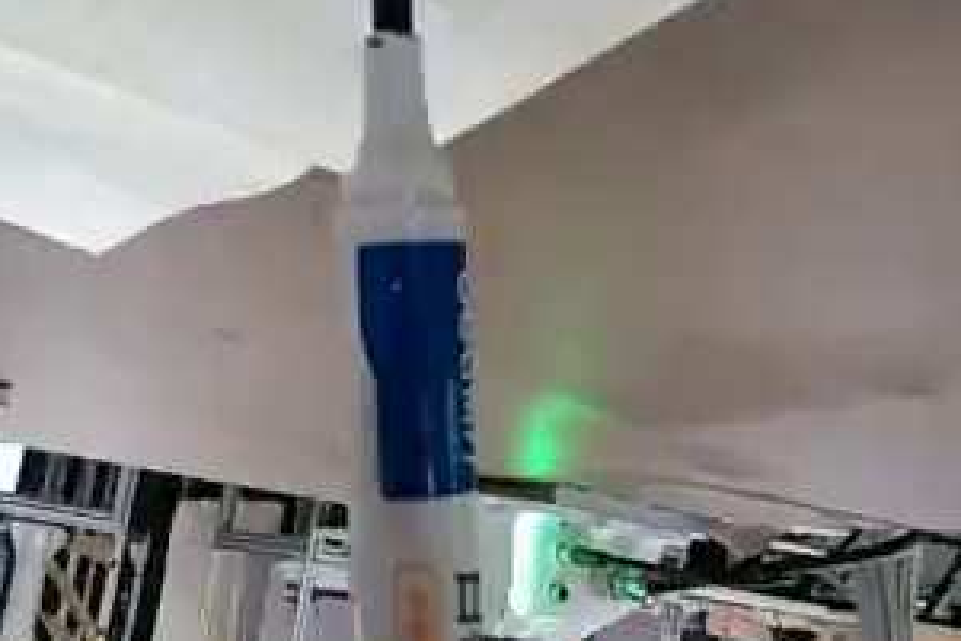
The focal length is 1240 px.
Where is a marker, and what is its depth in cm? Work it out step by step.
Pixel: (416, 575)
Opposite edges: (353, 564), (477, 561)
Apparent size = sqrt((477 - 353)^2 + (564 - 561)^2) = 124 px
Physical size: about 1.4 cm
Distance = focal length * physical size / apparent size = 1240 * 1.4 / 124 = 14.0 cm
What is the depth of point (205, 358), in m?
0.57
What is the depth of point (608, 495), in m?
0.87
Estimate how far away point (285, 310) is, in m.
0.44
